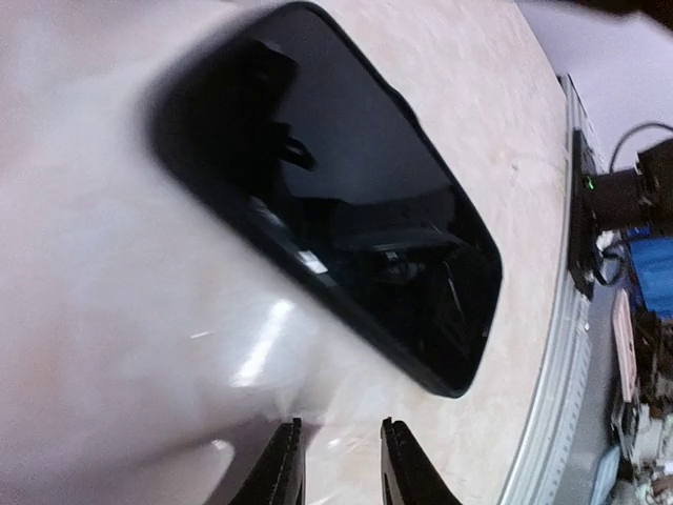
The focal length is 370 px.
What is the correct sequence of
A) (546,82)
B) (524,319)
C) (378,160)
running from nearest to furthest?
1. (378,160)
2. (524,319)
3. (546,82)

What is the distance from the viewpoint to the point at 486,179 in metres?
0.188

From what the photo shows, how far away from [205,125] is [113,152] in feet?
0.081

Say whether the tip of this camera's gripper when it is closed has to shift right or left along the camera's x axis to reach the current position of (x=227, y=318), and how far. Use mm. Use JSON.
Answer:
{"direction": "left", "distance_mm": 30}

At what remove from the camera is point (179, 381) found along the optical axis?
0.082m

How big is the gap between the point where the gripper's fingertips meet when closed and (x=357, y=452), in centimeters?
2.8

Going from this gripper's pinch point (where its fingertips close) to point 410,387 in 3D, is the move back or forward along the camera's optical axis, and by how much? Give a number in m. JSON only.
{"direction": "forward", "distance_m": 0.040}

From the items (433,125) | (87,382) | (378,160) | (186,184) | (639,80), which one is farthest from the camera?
(639,80)

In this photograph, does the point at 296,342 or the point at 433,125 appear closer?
the point at 296,342

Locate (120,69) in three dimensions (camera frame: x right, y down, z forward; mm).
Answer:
(-56, -48, 77)

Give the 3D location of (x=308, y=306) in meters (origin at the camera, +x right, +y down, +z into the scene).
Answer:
(-0.009, 0.016, 0.109)

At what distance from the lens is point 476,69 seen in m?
0.202

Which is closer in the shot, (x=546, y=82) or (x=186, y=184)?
(x=186, y=184)

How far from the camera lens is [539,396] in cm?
22.0

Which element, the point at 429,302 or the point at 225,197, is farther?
the point at 429,302

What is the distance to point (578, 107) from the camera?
1.357 ft

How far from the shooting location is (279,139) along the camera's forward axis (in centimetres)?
10.0

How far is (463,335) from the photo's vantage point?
14.6 cm

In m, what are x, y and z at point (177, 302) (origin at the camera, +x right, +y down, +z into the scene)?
(-0.039, 0.012, 0.084)

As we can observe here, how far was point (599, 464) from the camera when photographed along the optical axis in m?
0.387

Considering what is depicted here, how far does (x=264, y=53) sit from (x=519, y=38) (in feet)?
0.996

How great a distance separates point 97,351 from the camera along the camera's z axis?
0.070 meters

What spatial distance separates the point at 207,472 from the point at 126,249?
0.201 ft

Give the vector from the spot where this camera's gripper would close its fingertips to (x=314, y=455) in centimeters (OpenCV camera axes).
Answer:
(-0.8, 1.2, 1.0)

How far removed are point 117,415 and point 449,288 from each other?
0.122 metres

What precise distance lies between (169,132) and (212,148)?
0.042 ft

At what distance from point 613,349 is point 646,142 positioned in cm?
32.1
